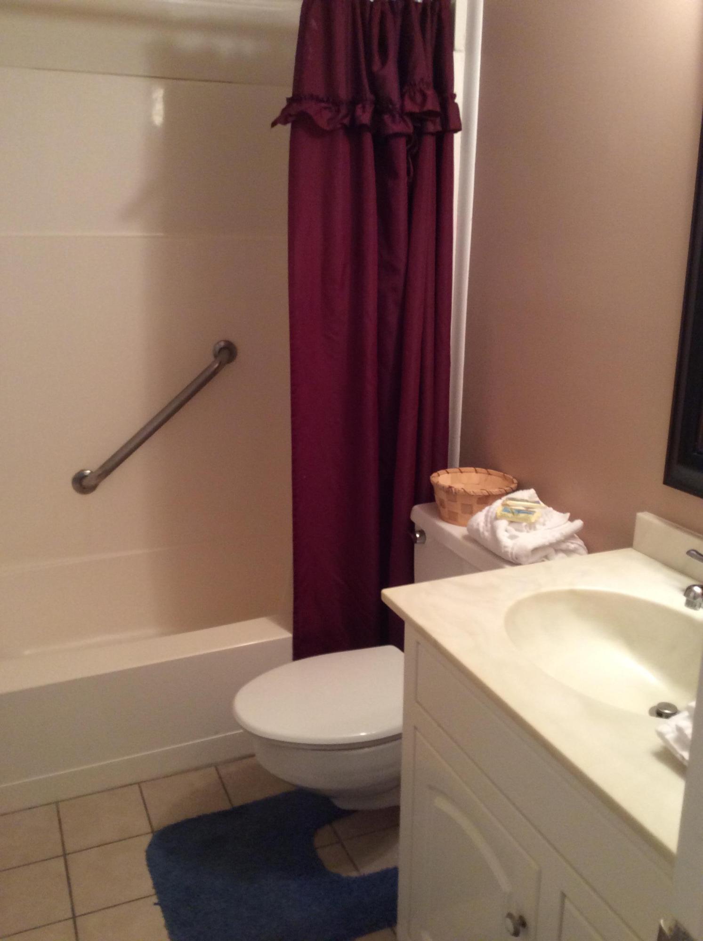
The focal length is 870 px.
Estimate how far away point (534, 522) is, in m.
1.842
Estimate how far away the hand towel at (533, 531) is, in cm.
188.7
